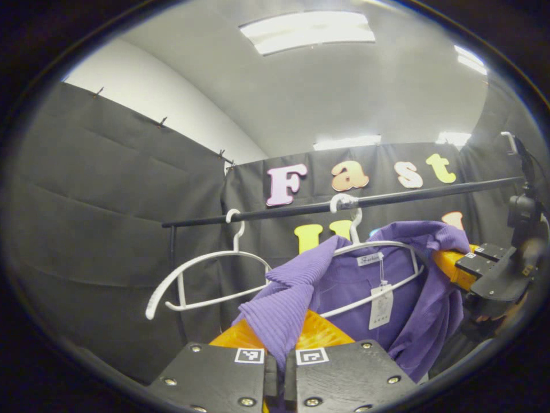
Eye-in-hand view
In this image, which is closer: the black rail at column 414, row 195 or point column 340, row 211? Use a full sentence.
Comparing the black rail at column 414, row 195 and point column 340, row 211, the smaller distance from the camera belongs to the black rail at column 414, row 195.

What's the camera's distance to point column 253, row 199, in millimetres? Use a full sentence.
From the lens, point column 253, row 199 is about 1262mm away.

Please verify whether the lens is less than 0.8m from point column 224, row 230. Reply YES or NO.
NO

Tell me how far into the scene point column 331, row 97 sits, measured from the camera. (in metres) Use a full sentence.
From where the picture was taken, point column 331, row 97 is about 1.806m away.

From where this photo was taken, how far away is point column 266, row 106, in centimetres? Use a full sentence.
The camera sees point column 266, row 106 at a depth of 207.6cm.

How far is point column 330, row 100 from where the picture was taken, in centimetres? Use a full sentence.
In this image, the depth of point column 330, row 100 is roughly 186.4cm.

